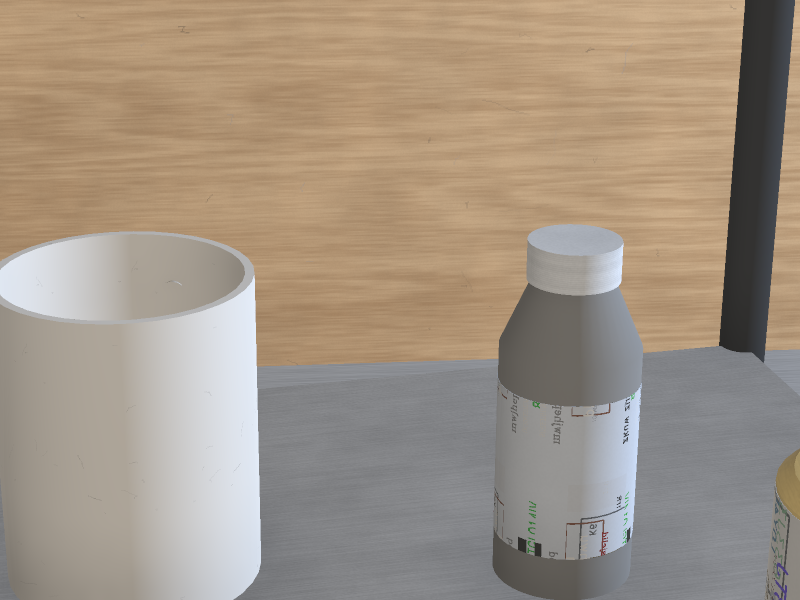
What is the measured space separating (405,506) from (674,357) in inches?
7.10

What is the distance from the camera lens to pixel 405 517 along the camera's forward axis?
25.50 inches

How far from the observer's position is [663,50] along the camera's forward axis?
1.094 metres

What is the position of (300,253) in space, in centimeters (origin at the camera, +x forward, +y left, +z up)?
(111.8, 6.1, 2.8)

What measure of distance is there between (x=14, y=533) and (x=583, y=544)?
18.2 cm

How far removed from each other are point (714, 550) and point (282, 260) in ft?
1.753

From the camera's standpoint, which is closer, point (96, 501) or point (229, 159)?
point (96, 501)

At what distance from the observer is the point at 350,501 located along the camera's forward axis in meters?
0.659

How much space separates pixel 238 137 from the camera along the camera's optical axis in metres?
1.088

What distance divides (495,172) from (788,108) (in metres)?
0.183

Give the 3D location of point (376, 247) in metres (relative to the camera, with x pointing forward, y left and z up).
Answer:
(1.121, 0.014, 0.032)

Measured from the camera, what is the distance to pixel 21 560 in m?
0.585

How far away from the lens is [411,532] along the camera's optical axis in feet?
2.091

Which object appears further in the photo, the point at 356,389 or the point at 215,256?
the point at 356,389

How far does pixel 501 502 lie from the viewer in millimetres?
598

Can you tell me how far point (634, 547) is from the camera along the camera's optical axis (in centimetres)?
62.9

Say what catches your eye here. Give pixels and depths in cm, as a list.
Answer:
- mug (129, 419): 55.1 cm

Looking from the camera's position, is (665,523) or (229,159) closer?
(665,523)
